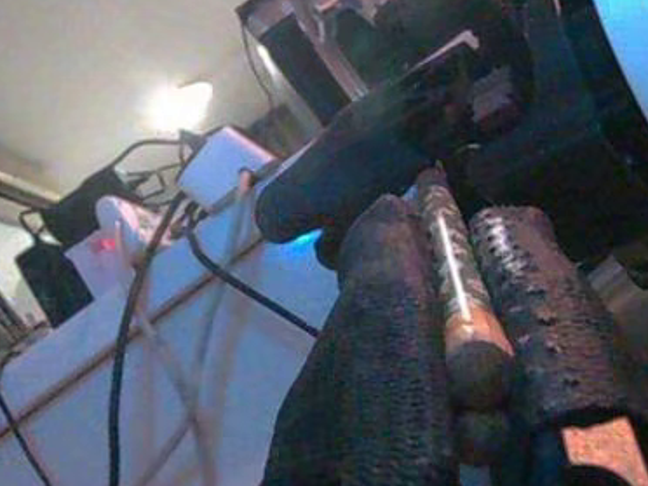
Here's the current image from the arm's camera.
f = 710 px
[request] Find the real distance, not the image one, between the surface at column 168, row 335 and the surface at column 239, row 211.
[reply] Approx. 0.110 metres.
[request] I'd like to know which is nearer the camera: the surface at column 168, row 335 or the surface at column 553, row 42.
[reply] The surface at column 553, row 42.
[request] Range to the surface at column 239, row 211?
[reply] Approx. 0.555 metres.
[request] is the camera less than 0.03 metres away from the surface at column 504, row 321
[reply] No.
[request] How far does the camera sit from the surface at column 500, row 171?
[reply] Approx. 0.137 metres.
